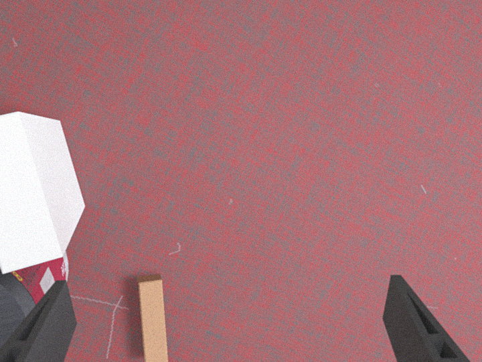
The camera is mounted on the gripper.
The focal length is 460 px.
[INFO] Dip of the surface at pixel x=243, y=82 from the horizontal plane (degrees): 0
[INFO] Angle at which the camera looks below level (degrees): 74
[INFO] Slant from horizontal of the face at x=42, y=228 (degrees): 0
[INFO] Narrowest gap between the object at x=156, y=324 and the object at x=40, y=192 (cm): 5.7
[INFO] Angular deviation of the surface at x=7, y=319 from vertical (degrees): 90
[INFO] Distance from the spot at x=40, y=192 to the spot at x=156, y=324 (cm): 15.6
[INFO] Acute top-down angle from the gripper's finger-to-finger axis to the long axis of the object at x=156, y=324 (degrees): 88
